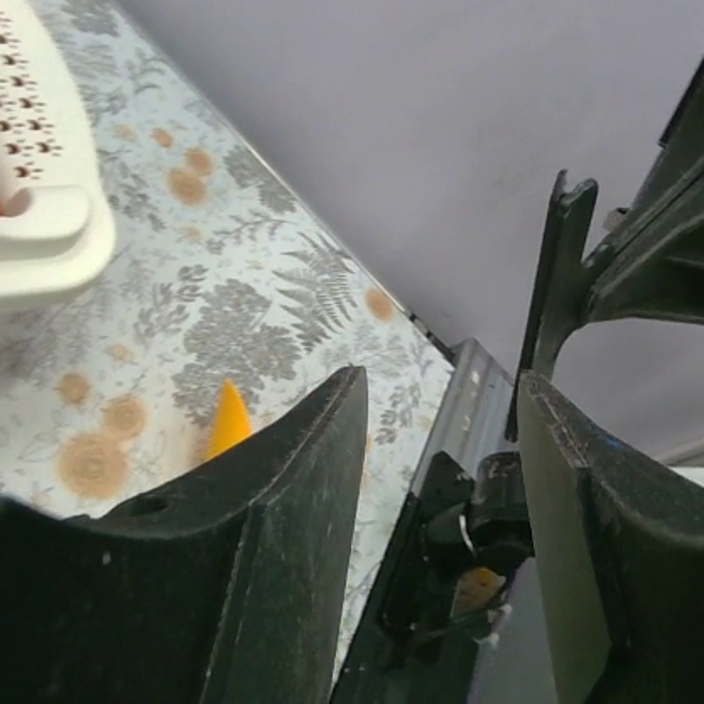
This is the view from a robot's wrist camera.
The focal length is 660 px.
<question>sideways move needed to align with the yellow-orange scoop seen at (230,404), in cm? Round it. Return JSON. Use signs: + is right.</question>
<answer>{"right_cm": -15}</answer>
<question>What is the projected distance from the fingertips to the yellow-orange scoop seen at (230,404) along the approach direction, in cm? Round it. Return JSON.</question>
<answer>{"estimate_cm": 16}</answer>
